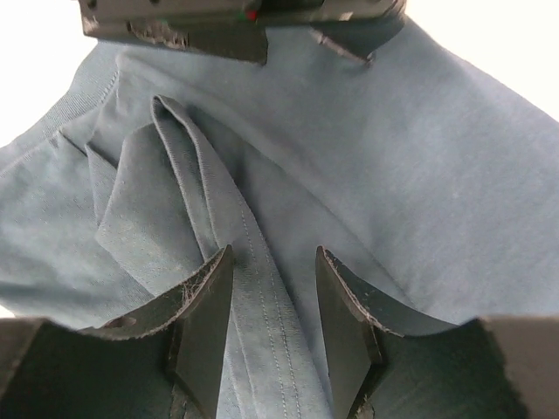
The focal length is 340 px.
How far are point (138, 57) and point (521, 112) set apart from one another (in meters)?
0.181

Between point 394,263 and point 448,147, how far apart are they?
0.057 meters

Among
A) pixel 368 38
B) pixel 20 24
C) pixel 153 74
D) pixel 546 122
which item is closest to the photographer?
pixel 368 38

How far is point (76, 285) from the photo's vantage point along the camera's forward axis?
17.6 cm

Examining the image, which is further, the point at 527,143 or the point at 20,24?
the point at 20,24

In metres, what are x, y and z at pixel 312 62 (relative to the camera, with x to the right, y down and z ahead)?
(0.016, -0.070, 0.161)

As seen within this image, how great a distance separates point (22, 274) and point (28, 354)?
18.1 cm

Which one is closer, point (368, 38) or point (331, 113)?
point (368, 38)

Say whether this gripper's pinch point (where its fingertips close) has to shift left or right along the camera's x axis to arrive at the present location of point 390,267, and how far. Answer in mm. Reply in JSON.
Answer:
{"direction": "right", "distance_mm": 54}

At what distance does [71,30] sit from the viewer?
188 mm

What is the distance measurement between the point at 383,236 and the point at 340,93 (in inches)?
2.75

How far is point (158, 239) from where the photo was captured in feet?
0.483

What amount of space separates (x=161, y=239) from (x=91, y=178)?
2.16 inches

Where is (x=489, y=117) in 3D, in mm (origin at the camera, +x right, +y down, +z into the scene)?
(92, -41, 148)

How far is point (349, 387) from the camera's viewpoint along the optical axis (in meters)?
0.083

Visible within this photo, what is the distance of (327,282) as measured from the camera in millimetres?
118

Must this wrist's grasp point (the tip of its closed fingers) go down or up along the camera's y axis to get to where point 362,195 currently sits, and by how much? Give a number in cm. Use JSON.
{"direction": "up", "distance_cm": 2.7}

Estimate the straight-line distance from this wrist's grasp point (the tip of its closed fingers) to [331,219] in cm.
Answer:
3.5

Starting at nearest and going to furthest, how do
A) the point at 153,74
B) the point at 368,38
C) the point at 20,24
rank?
1. the point at 368,38
2. the point at 153,74
3. the point at 20,24

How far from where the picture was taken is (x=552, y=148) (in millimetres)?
141

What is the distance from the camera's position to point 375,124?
0.515ft

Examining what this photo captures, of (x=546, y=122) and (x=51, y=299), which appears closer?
(x=546, y=122)

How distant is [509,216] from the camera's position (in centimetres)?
14.8

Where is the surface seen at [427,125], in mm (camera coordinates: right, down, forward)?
(67, -38, 152)

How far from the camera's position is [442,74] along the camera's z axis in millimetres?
151

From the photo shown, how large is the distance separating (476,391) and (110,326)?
6.8 cm

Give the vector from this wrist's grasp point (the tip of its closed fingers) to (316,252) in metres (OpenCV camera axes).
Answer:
(0.020, -0.001, 0.007)
